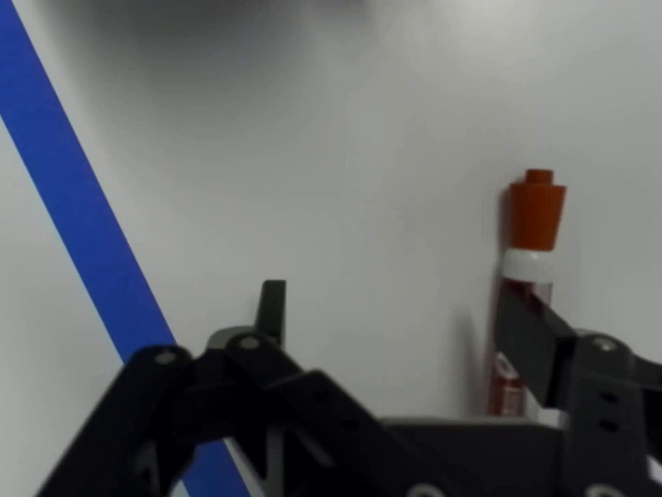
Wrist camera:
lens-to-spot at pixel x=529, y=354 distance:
0.145m.
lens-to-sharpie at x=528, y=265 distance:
0.190m.
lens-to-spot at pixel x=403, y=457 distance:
0.077m.
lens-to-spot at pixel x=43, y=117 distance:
0.187m.
